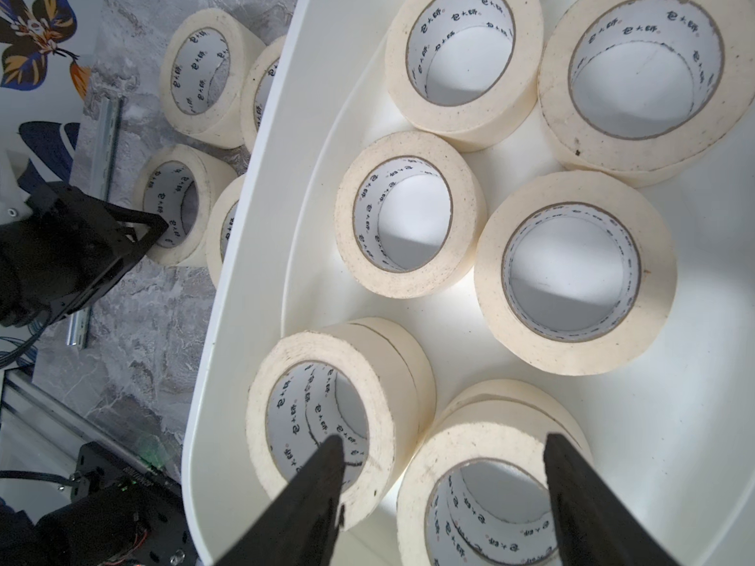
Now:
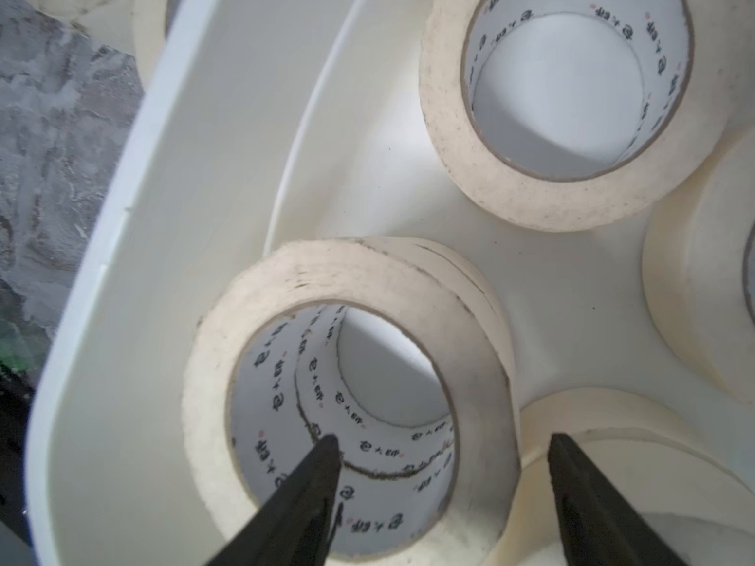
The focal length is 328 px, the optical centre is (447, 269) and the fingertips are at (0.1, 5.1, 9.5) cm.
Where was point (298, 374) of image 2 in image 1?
[307, 414]
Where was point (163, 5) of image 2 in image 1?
[219, 245]
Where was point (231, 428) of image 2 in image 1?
[269, 441]
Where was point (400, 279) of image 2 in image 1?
[328, 343]
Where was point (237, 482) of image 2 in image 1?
[275, 469]
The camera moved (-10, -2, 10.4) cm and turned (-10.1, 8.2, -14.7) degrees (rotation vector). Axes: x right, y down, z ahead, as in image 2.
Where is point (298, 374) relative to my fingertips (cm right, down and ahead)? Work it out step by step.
In image 1: (307, 414)
Lens distortion: small
Without the rotation = (307, 414) rotated by (10.1, -8.2, 14.7) degrees = (230, 312)
Disparity in x = 230 - 298 = -68 px
Pixels from centre = 230 - 447 = -217 px
Depth = (focal length × move right - pixels from centre × move ahead) / disparity = (328 × (-10) - (-217) × 10.4) / (-68) = (-3280 - (-2256.8)) / (-68) = -1023.2 / (-68) = 15.0 cm
Right of the camera ≈ -6.9 cm
Down from the camera ≈ 4.5 cm
From the fingertips = (right, down, depth) - fingertips = (-6.9, 4.5, 15.0) - (0.1, 5.1, 9.5) = (-7.0, -0.6, 5.5) cm
Would closing now pinch that exact spot? no
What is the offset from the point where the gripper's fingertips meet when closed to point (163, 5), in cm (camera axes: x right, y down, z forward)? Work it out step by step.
In image 1: (219, 245)
Lens distortion: small, but non-square pixels can throw off triangulation
Estimated depth ≈ 16.4 cm
Right of the camera ≈ -14.3 cm
Down from the camera ≈ -12.4 cm
From the fingertips = (right, down, depth) - fingertips = (-14.3, -12.4, 16.4) - (0.1, 5.1, 9.5) = (-14.4, -17.5, 6.9) cm
Would closing now pinch that exact spot? no
